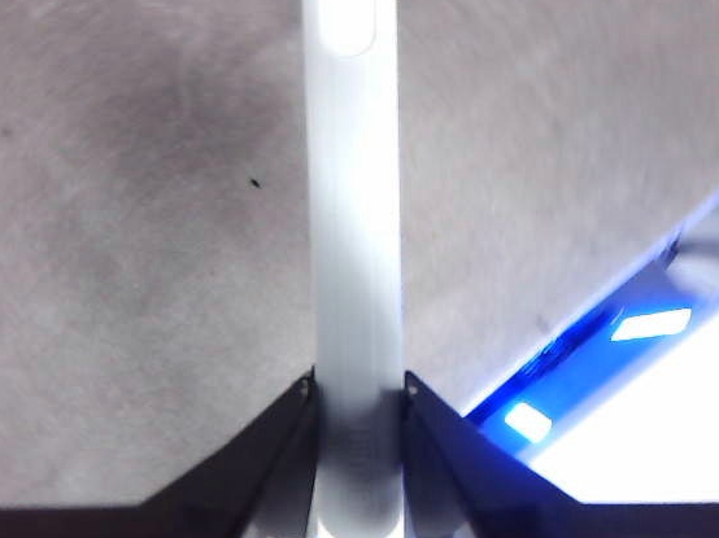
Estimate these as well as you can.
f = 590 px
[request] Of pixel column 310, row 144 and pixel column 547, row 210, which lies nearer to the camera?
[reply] pixel column 310, row 144
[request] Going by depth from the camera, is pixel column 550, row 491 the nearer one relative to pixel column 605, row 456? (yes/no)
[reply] yes
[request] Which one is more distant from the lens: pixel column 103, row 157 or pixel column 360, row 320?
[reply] pixel column 103, row 157
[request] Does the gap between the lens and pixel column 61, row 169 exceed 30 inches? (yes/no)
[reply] no
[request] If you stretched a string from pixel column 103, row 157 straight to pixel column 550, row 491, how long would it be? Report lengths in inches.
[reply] 11
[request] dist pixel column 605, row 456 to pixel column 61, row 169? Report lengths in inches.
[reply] 12
